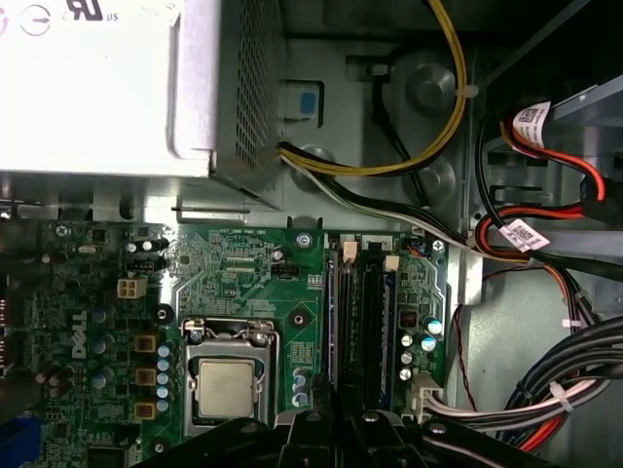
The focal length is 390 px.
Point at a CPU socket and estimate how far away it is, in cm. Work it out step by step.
Pixel: (230, 355)
Opposite edges: (186, 377), (278, 374)
Size in pixels = √((278 − 186)² + (377 − 374)²) = 92 px
Physical size ≈ 4.9 cm
Distance from the camera = focal length × physical size ÷ size in pixels = 390 × 4.9 ÷ 92 = 20.8 cm
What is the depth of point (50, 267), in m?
0.211
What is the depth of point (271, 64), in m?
0.149
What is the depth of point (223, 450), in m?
0.090
